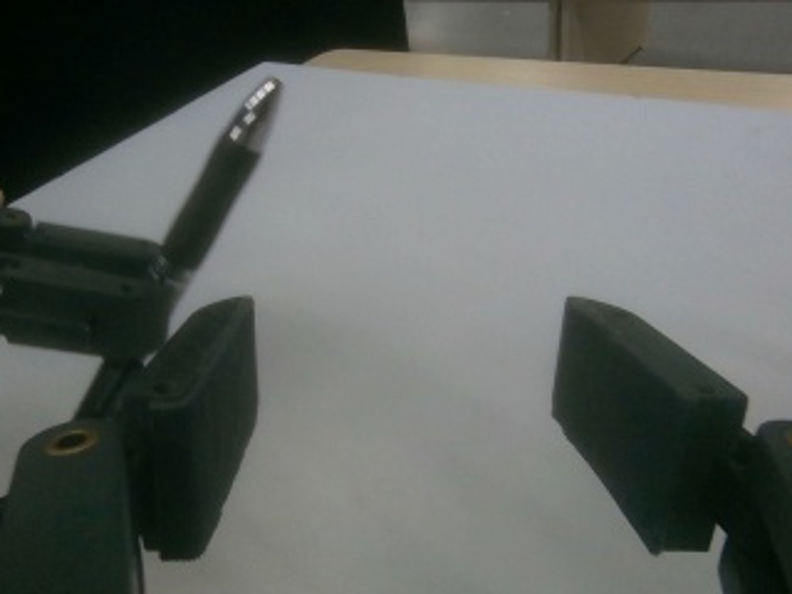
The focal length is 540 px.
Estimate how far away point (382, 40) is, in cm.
130.2
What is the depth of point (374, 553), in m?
0.17
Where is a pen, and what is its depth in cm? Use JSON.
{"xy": [219, 179], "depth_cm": 13.7}
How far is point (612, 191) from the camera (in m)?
0.28
